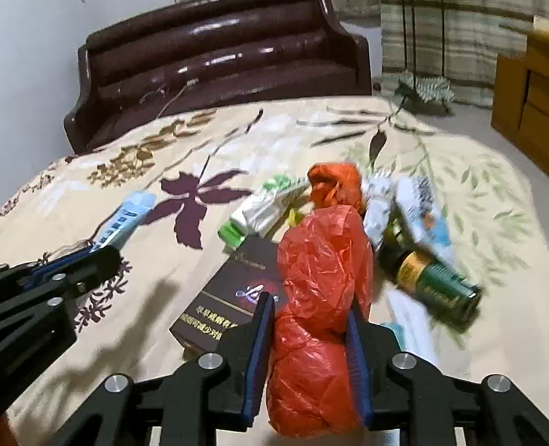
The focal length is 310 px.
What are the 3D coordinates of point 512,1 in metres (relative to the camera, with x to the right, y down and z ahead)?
(1.438, -1.425, 1.158)

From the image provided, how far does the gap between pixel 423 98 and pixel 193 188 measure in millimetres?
1885

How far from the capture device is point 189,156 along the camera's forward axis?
0.398 metres

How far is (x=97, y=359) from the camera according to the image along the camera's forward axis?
0.587 ft

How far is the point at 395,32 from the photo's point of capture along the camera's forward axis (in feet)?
6.104

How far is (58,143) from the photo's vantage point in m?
1.930

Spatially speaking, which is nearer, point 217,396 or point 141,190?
point 217,396

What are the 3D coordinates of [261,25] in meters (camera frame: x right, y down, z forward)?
(-0.131, -1.396, 1.911)

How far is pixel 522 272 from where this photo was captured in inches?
6.39

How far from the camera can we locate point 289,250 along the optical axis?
0.432 feet

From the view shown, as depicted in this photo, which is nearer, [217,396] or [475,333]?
[217,396]

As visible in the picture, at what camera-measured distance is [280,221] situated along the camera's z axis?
0.256 metres

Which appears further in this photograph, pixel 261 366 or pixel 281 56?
pixel 281 56

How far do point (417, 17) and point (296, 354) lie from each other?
2263mm

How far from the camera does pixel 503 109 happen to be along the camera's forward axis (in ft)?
4.481

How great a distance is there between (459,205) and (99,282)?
0.863ft

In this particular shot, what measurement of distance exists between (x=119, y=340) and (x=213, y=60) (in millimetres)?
2109

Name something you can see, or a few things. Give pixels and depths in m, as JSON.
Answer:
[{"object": "green bottle", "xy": [437, 286], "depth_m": 0.157}, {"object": "dark carton", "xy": [238, 299], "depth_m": 0.177}, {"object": "orange bag", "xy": [335, 184], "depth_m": 0.231}, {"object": "green-white wrapper", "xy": [258, 212], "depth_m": 0.237}, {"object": "crumpled red plastic bag", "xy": [325, 263], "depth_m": 0.118}]
